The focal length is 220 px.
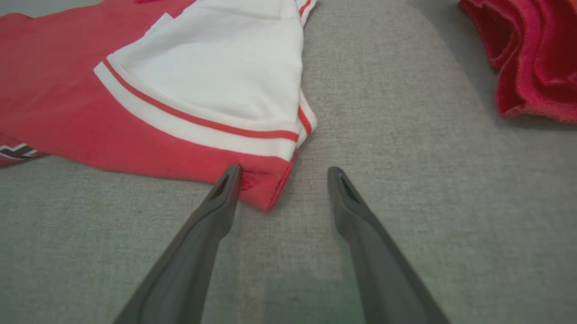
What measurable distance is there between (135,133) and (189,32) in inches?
2.89

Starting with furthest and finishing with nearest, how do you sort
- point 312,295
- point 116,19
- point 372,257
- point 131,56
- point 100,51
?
1. point 116,19
2. point 100,51
3. point 131,56
4. point 312,295
5. point 372,257

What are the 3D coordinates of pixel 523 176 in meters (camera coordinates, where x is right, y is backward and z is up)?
(0.108, -0.096, -0.008)

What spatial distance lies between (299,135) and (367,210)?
0.047 m

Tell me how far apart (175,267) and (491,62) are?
18.6 centimetres

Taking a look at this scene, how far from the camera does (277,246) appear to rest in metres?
0.097

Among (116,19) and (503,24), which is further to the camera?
(116,19)

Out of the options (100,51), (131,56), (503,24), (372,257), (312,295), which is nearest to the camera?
(372,257)

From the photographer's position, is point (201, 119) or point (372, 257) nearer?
point (372, 257)

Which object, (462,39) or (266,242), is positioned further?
(462,39)

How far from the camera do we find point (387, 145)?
0.364 ft

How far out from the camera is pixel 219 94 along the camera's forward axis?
0.120 meters

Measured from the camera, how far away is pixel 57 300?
9.9 centimetres

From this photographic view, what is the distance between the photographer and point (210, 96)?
0.120 metres

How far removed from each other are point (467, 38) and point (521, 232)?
0.123m

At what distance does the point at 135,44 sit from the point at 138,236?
119 mm

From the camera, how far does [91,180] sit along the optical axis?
0.409ft

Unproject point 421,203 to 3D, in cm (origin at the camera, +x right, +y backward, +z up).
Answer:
(6.0, -9.7, -2.0)

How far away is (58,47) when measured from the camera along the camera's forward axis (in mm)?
207

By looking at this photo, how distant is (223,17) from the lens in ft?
0.467

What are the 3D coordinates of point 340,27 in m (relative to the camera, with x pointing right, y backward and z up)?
(0.038, -0.160, 0.096)

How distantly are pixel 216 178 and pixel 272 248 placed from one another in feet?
0.145

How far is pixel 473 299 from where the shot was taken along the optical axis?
0.080m
